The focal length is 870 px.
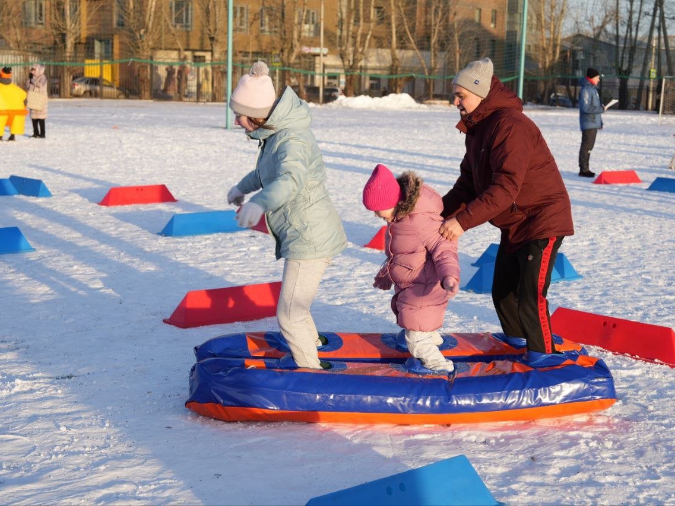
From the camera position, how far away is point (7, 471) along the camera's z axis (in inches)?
142

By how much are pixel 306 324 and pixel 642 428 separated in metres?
1.72

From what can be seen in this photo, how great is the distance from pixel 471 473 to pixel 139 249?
19.0 feet

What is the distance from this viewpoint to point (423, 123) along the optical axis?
93.7ft

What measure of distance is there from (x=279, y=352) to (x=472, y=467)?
5.87 ft

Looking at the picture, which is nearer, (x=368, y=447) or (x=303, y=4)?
(x=368, y=447)

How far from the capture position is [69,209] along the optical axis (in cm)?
1056

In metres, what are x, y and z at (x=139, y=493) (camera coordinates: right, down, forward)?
(-0.77, 0.94, 3.41)

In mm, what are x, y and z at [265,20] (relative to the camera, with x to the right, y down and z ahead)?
(-4566, -14800, 55630)

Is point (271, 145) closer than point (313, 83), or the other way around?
point (271, 145)

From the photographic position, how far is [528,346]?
460cm

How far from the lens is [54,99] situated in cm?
4070

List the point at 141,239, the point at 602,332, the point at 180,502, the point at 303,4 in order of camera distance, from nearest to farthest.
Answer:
the point at 180,502
the point at 602,332
the point at 141,239
the point at 303,4

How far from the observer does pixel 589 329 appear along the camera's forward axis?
5.56 m

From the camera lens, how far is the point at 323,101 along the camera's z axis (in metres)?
48.0

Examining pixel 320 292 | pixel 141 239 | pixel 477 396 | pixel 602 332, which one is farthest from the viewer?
pixel 141 239

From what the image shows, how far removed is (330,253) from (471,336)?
1114 millimetres

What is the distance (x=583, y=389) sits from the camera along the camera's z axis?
14.1ft

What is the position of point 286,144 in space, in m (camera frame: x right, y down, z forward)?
(-0.25, -0.54, 4.31)

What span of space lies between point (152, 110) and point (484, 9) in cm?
3788

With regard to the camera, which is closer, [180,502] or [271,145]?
[180,502]

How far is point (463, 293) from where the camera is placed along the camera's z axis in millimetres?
6904

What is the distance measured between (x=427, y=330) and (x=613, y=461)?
1086 millimetres
